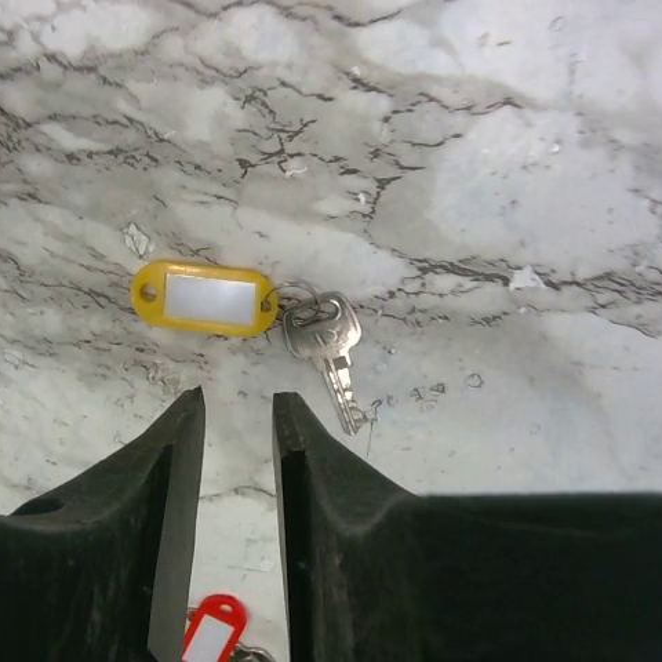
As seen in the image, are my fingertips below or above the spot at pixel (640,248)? below
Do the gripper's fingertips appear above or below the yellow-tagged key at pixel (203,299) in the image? below
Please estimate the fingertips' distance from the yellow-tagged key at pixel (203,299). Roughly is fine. approximately 4 centimetres
